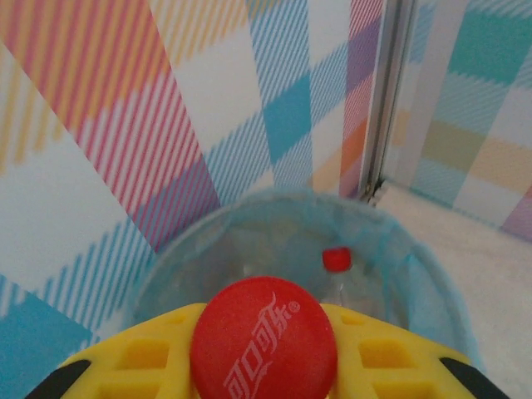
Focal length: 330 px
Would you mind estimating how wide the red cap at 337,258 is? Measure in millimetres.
30 mm
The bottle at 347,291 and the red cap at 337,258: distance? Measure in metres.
0.046 m
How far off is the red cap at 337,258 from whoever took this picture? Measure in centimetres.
34.2 cm
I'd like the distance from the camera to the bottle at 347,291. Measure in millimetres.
359 mm
